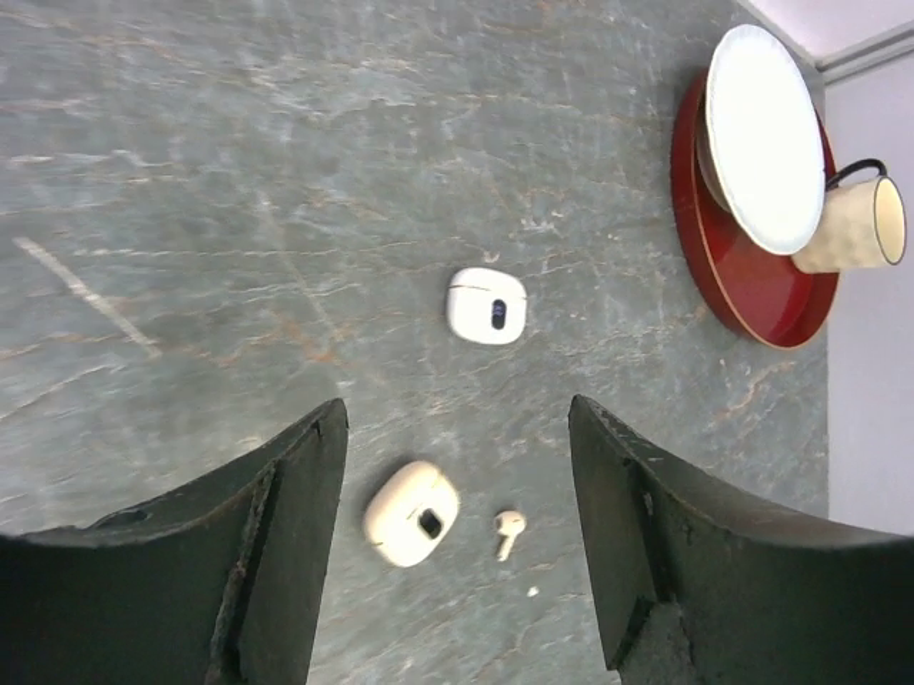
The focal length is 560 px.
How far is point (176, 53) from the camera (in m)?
0.261
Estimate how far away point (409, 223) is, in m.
0.331
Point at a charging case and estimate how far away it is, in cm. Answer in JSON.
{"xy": [487, 300], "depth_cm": 33.4}
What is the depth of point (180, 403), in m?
0.256
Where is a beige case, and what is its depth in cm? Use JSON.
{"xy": [410, 514], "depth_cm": 29.6}
